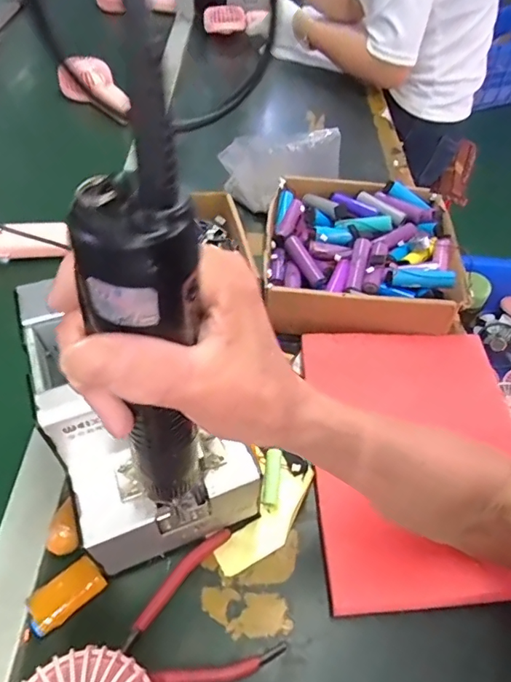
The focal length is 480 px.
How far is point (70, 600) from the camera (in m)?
0.348
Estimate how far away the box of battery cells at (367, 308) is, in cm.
57.0
